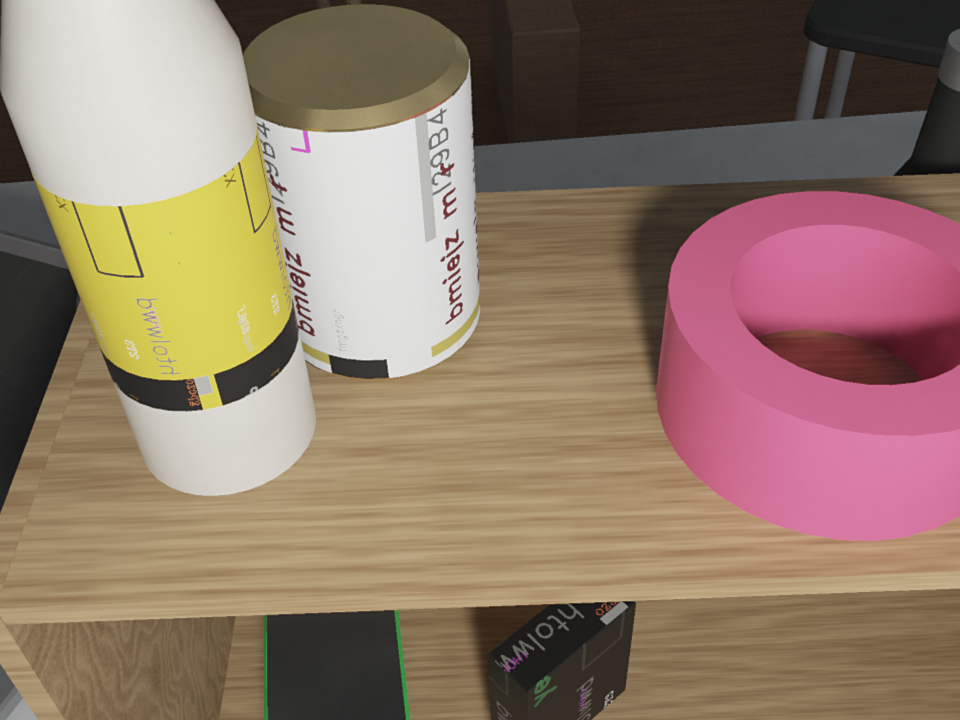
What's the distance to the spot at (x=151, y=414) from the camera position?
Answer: Maybe 32.2 cm.
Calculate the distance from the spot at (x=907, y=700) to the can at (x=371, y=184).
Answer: Somewhere around 42.2 cm.
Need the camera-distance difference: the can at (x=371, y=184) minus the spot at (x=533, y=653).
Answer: Roughly -17.4 cm.
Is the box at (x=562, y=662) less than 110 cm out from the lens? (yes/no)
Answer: yes
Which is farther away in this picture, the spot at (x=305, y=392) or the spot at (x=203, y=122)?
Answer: The spot at (x=305, y=392) is further.
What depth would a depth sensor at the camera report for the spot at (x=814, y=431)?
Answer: About 29.7 cm.
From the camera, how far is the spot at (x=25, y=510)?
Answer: About 34.2 cm.
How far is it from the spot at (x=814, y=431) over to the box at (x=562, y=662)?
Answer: Estimated: 23.1 cm.
